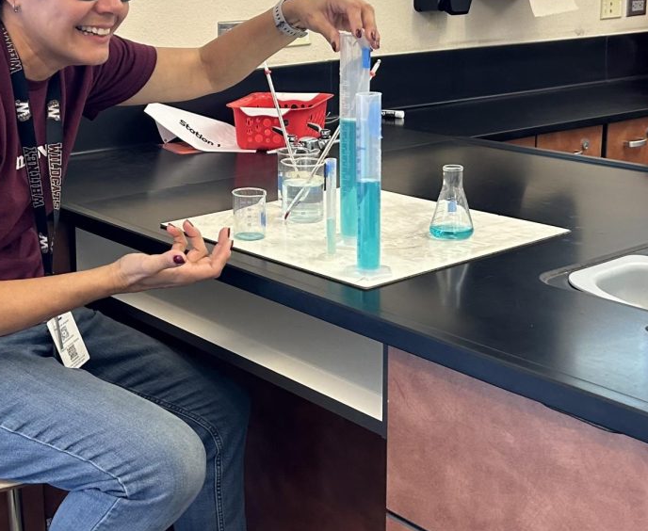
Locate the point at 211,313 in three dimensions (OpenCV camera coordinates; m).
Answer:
(-0.19, 0.08, 1.81)

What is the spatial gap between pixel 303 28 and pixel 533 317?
0.94 meters

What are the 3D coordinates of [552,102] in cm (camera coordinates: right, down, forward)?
(69, -49, 330)

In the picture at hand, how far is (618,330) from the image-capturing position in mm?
1262

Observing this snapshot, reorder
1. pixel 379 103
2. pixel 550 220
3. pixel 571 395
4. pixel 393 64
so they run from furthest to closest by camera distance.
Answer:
pixel 393 64
pixel 550 220
pixel 379 103
pixel 571 395

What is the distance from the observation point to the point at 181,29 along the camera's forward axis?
264 centimetres

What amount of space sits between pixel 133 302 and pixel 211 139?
70cm

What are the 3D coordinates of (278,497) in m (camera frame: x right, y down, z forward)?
(-0.09, 0.46, 2.17)

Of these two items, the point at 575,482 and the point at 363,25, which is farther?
the point at 363,25

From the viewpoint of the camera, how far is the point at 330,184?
1.66 metres

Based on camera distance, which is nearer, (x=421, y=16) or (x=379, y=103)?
(x=379, y=103)

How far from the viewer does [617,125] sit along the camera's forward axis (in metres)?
3.08

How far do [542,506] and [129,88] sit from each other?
120 cm

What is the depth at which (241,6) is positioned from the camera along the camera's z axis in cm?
274

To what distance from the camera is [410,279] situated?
147 centimetres

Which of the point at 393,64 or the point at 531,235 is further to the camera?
the point at 393,64

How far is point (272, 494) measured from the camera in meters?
2.18

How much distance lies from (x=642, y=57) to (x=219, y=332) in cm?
261

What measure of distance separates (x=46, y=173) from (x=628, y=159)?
1.97 m

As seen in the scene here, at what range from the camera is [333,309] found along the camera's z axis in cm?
139

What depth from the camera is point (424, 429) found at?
136 cm

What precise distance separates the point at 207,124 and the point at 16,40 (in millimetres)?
934

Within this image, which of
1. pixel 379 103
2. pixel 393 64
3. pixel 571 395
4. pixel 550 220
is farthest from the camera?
pixel 393 64
